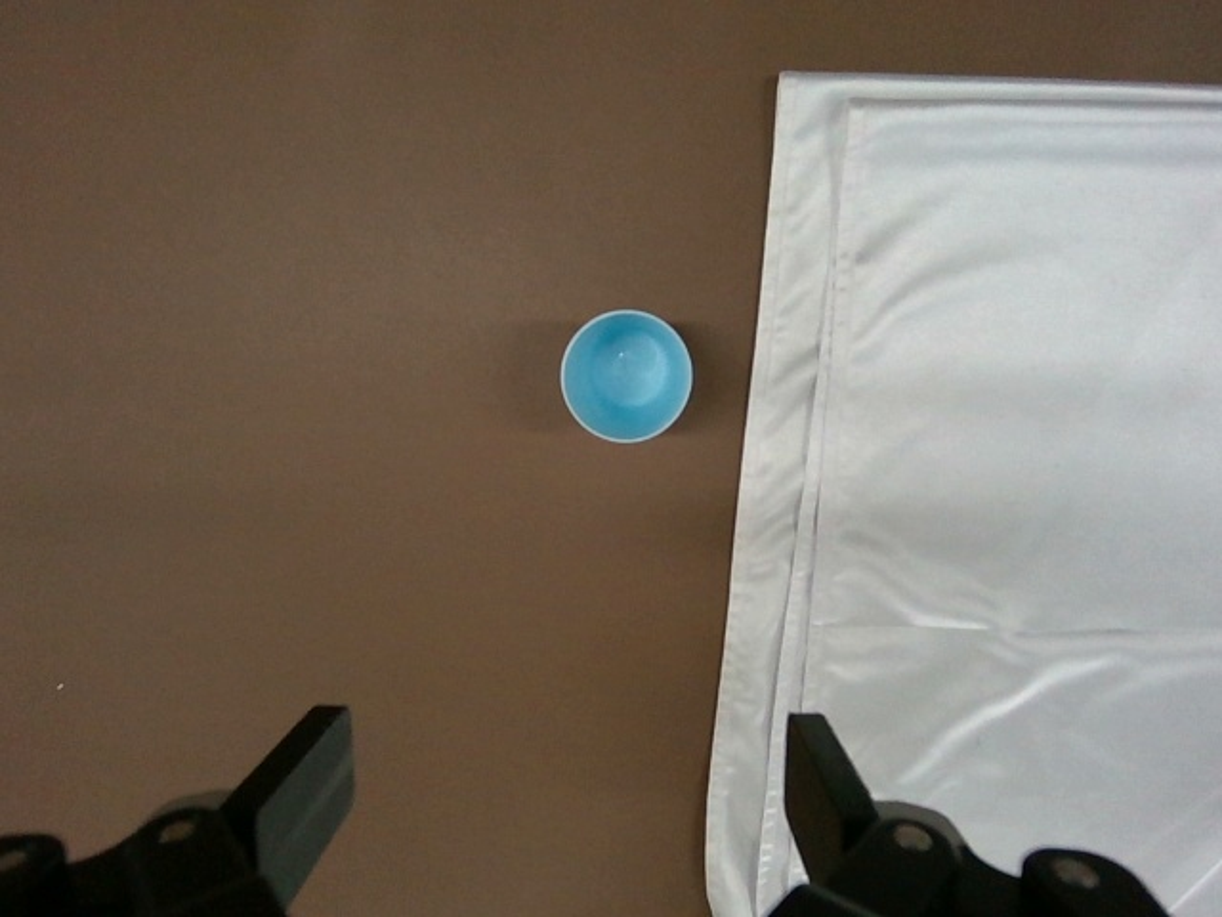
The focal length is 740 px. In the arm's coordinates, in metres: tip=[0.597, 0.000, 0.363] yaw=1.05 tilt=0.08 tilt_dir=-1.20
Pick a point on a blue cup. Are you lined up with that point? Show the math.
Blue cup: pixel (625, 367)
Going straight down, the gripper lands at: (628, 477)
Gap right in the image ~ 0.000 m
Gap up in the image ~ 0.077 m
Image right, in the arm's axes = (cos(yaw), sin(yaw)) = (cos(1.05), sin(1.05)) = (0.498, 0.867)
Image up, in the arm's axes = (-sin(yaw), cos(yaw)) = (-0.867, 0.498)
Move = gap right * image right + gap up * image up = 0.000 * (0.498, 0.867) + 0.077 * (-0.867, 0.498) = (-0.067, 0.038) m
Goal = tip + move = (0.597, 0.000) + (-0.067, 0.038) = (0.530, 0.038) m
Length of the move = sqrt((-0.067)**2 + 0.038**2) = 0.077 m
Lined up (within 0.02 m)? 0.077 >= 0.02, so no
